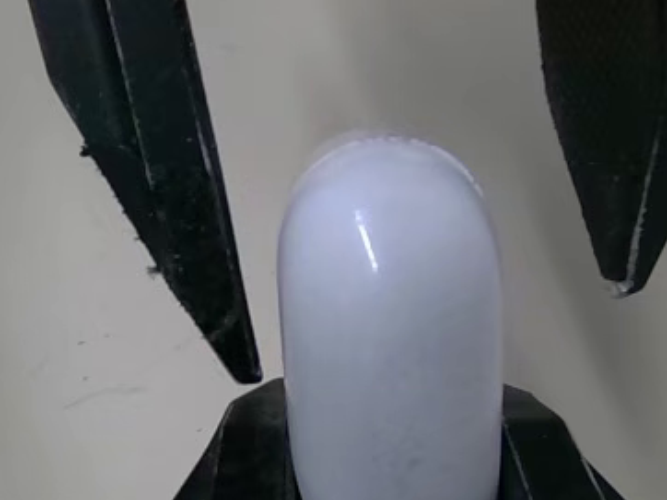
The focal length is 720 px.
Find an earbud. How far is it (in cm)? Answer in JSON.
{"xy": [389, 272], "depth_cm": 6.1}
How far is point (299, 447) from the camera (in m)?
0.070
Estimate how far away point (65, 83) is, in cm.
7.7
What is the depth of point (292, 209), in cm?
6.7
